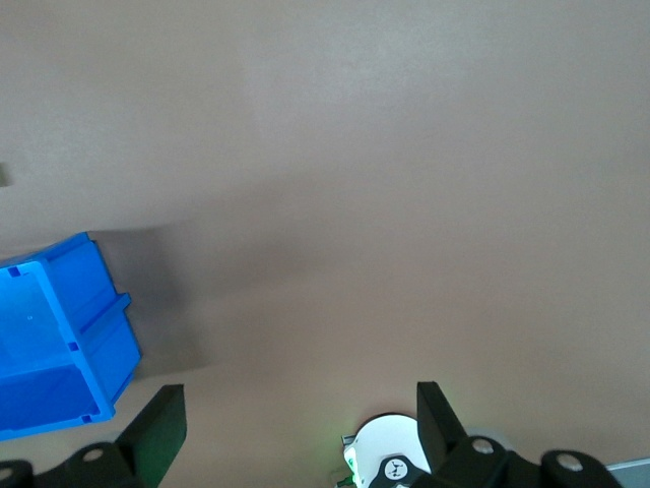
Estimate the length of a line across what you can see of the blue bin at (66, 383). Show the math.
Physical span ≈ 26.9 cm
Edges: (70, 239), (70, 426)
Span in pixels = 426 - 239 = 187 px
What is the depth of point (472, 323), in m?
0.689
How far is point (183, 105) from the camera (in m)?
0.569
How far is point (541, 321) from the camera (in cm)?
68.9
